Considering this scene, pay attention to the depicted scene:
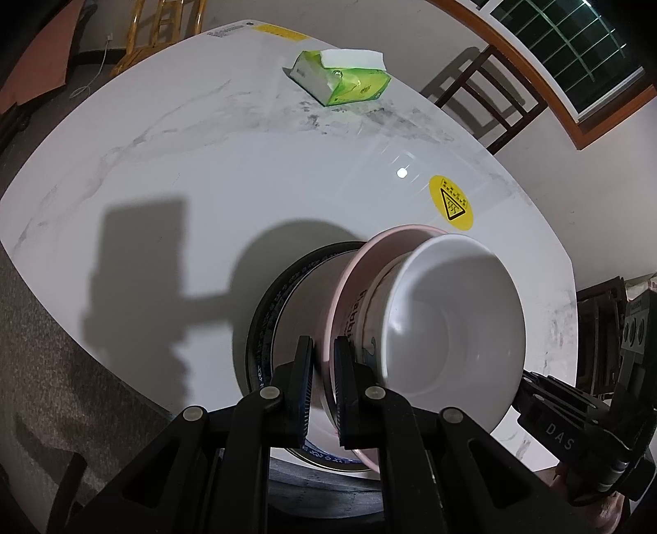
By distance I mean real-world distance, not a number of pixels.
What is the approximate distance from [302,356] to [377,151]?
1.004 ft

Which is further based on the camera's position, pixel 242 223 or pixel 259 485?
pixel 242 223

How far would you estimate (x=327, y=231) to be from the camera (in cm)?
24.5

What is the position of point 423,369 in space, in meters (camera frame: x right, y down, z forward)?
(0.064, 0.061, 0.154)

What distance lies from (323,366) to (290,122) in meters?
0.293

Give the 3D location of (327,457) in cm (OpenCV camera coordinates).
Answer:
(0.0, 12.9, 15.0)

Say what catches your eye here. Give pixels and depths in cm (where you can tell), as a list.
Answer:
- white marble-veined table (246, 173): 23.2 cm
- green tissue box (343, 80): 27.2 cm
- wood-framed window (575, 54)

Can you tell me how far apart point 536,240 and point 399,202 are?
46.7cm

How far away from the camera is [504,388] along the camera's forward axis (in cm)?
12.2

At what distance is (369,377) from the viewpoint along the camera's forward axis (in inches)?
3.50

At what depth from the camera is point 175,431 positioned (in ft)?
0.177

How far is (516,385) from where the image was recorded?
4.59 inches

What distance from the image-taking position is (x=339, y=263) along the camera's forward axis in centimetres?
19.9

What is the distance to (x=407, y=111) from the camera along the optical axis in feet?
1.284

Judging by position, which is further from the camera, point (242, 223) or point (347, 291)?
point (242, 223)

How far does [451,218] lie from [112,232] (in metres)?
0.413

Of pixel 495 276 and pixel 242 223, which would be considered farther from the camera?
pixel 242 223

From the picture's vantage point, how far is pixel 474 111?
2.684ft
